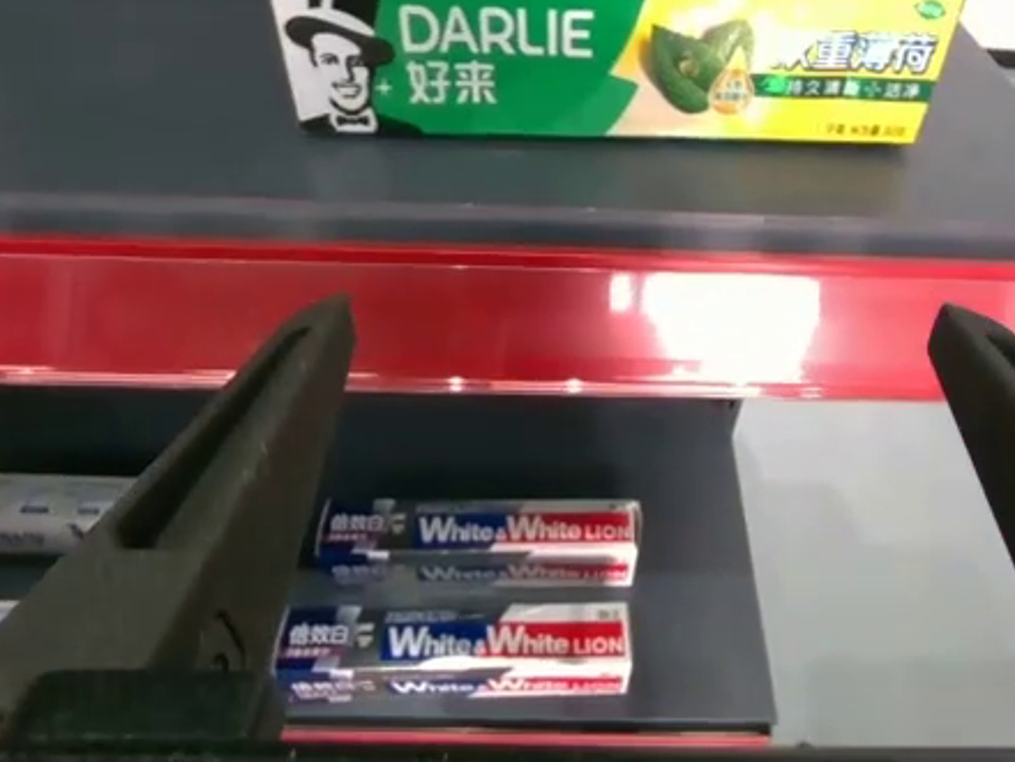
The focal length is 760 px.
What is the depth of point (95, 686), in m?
0.06
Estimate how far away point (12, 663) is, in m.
0.06
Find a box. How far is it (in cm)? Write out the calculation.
Position in the image: (450, 35)
Edges: (277, 30), (945, 60)
Apparent span = √((945 - 277)² + (60 - 30)²) = 669 px
Actual span ≈ 19.3 cm
Distance = focal length × actual span / apparent span = 760 × 19.3 / 669 = 21.9 cm
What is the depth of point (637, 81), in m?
0.22
